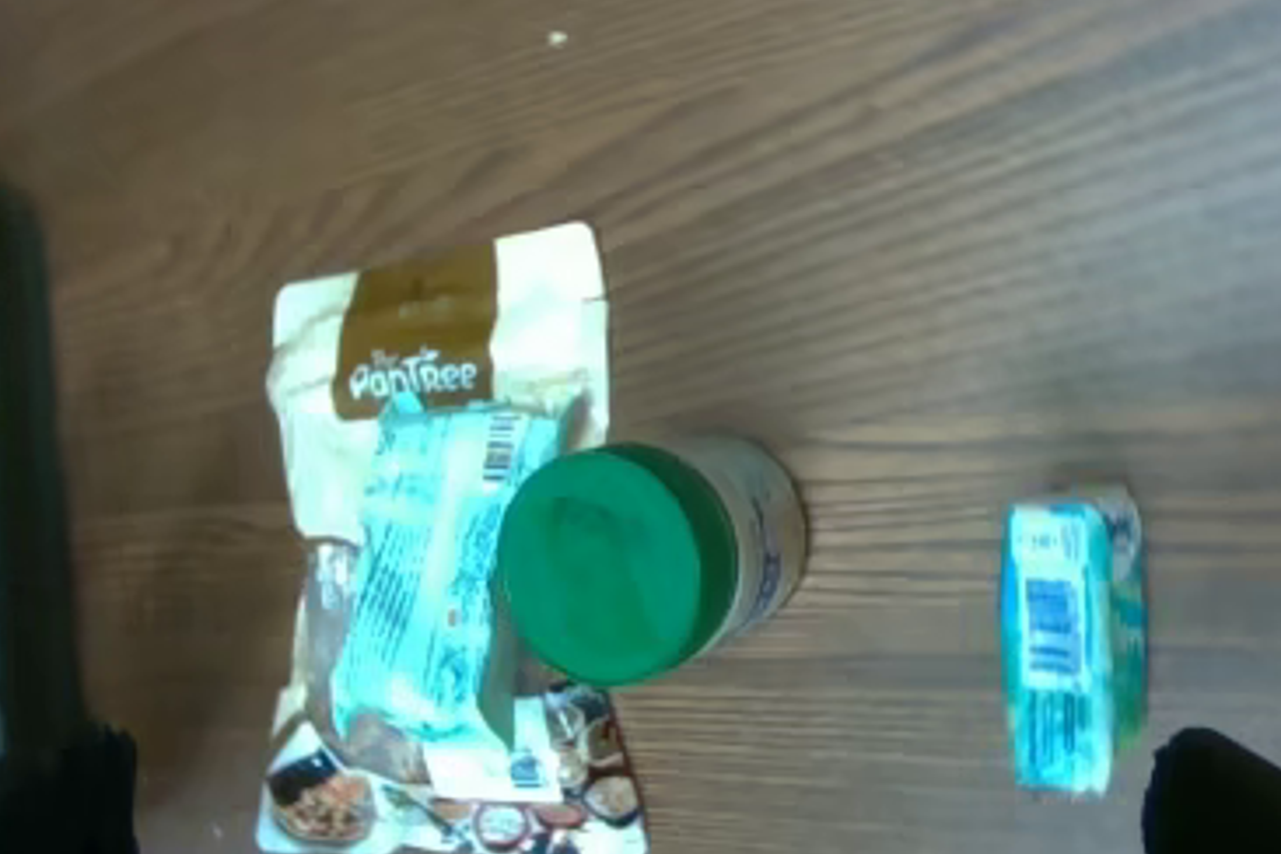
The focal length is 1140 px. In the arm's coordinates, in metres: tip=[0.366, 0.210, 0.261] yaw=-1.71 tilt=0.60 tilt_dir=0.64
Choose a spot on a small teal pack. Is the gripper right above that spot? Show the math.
Small teal pack: pixel (1072, 586)
Going straight down, the gripper lands at: (1065, 471)
Error right in the picture ≈ 0.008 m
Error up in the picture ≈ -0.023 m
Picture right, in the arm's axes = (cos(yaw), sin(yaw)) = (cos(-1.71), sin(-1.71)) = (-0.139, -0.990)
Picture up, in the arm's axes = (-sin(yaw), cos(yaw)) = (0.990, -0.139)
Move = error right * picture right + error up * picture up = 0.008 * (-0.139, -0.990) + (-0.023) * (0.990, -0.139) = (-0.024, -0.005) m
New position = tip + move = (0.366, 0.210) + (-0.024, -0.005) = (0.342, 0.205) m
Length of the move = sqrt((-0.024)^2 + (-0.005)^2) = 0.025 m
Lined up (within 0.02 m)? 0.025 >= 0.02, so no
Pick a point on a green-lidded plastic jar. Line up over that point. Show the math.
Green-lidded plastic jar: pixel (652, 530)
Going straight down, the gripper lands at: (1065, 471)
Error right in the picture ≈ -0.096 m
Error up in the picture ≈ -0.012 m
Picture right, in the arm's axes = (cos(yaw), sin(yaw)) = (cos(-1.71), sin(-1.71)) = (-0.139, -0.990)
Picture up, in the arm's axes = (-sin(yaw), cos(yaw)) = (0.990, -0.139)
Move = error right * picture right + error up * picture up = -0.096 * (-0.139, -0.990) + (-0.012) * (0.990, -0.139) = (0.001, 0.097) m
New position = tip + move = (0.366, 0.210) + (0.001, 0.097) = (0.367, 0.307) m
Length of the move = sqrt(0.001^2 + 0.097^2) = 0.097 m
Lined up before the move (within 0.02 m)? 0.097 >= 0.02, so no
